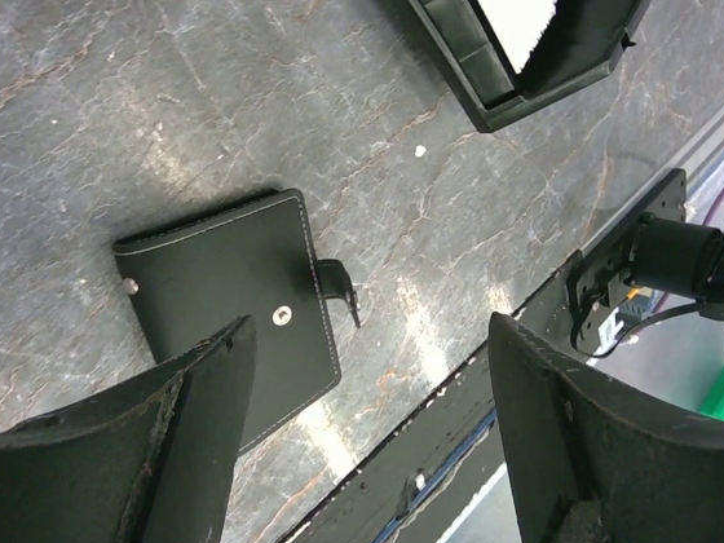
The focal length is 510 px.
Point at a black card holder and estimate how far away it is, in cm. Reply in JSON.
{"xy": [242, 261], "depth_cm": 20.9}
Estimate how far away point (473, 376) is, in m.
0.357
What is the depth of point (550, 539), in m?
0.097
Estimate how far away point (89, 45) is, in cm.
17.0
